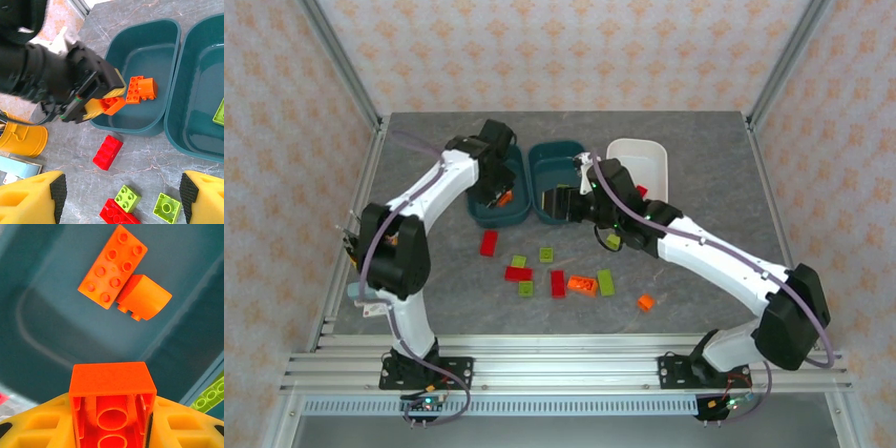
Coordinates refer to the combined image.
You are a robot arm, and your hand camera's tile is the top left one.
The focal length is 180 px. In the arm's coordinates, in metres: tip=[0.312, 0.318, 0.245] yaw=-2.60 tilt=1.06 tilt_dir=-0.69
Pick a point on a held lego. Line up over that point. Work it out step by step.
Held lego: at (113, 105)
Spot straight below the gripper: (201, 201)
Offset right in the picture ≈ -0.082 m
Offset up in the picture ≈ 0.128 m
Picture right, in the arm's axes = (cos(yaw), sin(yaw)) = (cos(-2.60), sin(-2.60)) = (-0.857, -0.516)
Picture up, in the arm's axes = (-sin(yaw), cos(yaw)) = (0.516, -0.857)
Move = offset right * picture right + offset up * picture up = -0.082 * (-0.857, -0.516) + 0.128 * (0.516, -0.857) = (0.136, -0.067) m
Target = tip + move = (0.312, 0.318) + (0.136, -0.067) = (0.448, 0.251) m
Distance to move = sqrt(0.136^2 + (-0.067)^2) = 0.152 m
Already lined up (within 0.02 m)? 0.152 >= 0.02, so no
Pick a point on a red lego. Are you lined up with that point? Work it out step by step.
Red lego: at (108, 151)
Spot straight below the gripper: (201, 201)
Offset right in the picture ≈ -0.152 m
Offset up in the picture ≈ 0.090 m
Picture right, in the arm's axes = (cos(yaw), sin(yaw)) = (cos(-2.60), sin(-2.60)) = (-0.857, -0.516)
Picture up, in the arm's axes = (-sin(yaw), cos(yaw)) = (0.516, -0.857)
Move = offset right * picture right + offset up * picture up = -0.152 * (-0.857, -0.516) + 0.090 * (0.516, -0.857) = (0.177, 0.001) m
Target = tip + move = (0.312, 0.318) + (0.177, 0.001) = (0.489, 0.319) m
Distance to move = sqrt(0.177^2 + 0.001^2) = 0.177 m
Lined up (within 0.02 m)? 0.177 >= 0.02, so no
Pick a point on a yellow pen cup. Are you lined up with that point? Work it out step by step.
Yellow pen cup: at (20, 137)
Spot straight below the gripper: (201, 201)
Offset right in the picture ≈ -0.363 m
Offset up in the picture ≈ 0.139 m
Picture right, in the arm's axes = (cos(yaw), sin(yaw)) = (cos(-2.60), sin(-2.60)) = (-0.857, -0.516)
Picture up, in the arm's axes = (-sin(yaw), cos(yaw)) = (0.516, -0.857)
Move = offset right * picture right + offset up * picture up = -0.363 * (-0.857, -0.516) + 0.139 * (0.516, -0.857) = (0.383, 0.068) m
Target = tip + move = (0.312, 0.318) + (0.383, 0.068) = (0.695, 0.386) m
Distance to move = sqrt(0.383^2 + 0.068^2) = 0.389 m
Lined up (within 0.02 m)? 0.389 >= 0.02, so no
